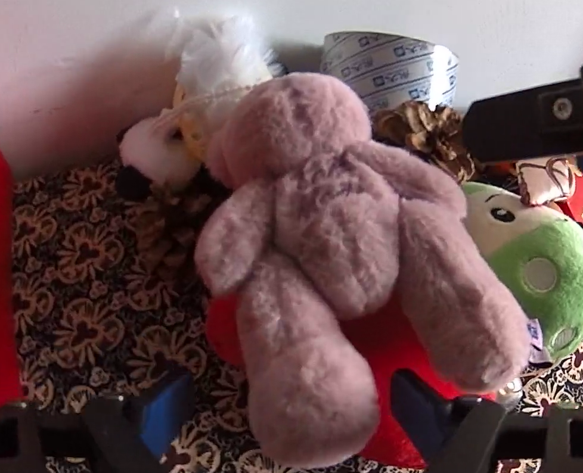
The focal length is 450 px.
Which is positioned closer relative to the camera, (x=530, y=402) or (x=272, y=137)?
(x=272, y=137)

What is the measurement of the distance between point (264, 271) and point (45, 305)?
0.531ft

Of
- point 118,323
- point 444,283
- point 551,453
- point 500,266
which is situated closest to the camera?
point 551,453

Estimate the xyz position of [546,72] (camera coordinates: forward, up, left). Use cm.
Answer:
(35.7, 16.5, -24.8)

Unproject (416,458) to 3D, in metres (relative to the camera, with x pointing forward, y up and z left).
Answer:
(0.174, -0.099, -0.057)

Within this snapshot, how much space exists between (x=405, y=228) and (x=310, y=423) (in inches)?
2.91

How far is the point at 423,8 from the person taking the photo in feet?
0.869

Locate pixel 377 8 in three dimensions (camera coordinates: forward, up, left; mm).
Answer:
(258, 151, -55)

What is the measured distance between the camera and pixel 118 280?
0.244m

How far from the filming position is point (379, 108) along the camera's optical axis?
229 mm

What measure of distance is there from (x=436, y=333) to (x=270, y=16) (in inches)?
8.04

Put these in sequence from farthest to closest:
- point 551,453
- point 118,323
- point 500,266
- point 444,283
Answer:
point 118,323 > point 500,266 > point 444,283 > point 551,453

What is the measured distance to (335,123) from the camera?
0.165 m

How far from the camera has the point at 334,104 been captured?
16.6cm

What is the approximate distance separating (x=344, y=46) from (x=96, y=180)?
0.600 feet

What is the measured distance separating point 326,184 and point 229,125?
0.052 metres

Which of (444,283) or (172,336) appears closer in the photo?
(444,283)

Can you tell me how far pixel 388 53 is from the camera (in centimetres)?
22.2

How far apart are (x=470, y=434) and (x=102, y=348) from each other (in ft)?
0.667

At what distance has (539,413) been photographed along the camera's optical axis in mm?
232

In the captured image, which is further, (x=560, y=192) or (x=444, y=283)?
(x=560, y=192)

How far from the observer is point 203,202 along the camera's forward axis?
23.7cm

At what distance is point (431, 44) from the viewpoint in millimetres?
221
